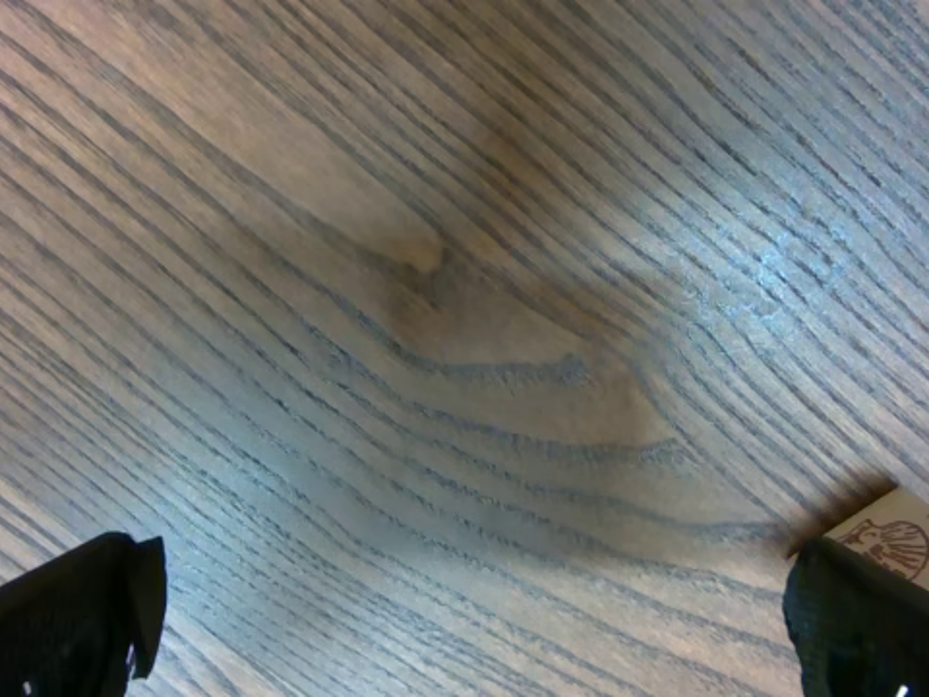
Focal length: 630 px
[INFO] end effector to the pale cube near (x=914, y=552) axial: 1.1 in
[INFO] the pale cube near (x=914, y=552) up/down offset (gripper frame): 0.9 in down
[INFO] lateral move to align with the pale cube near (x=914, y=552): 3.8 in to the right
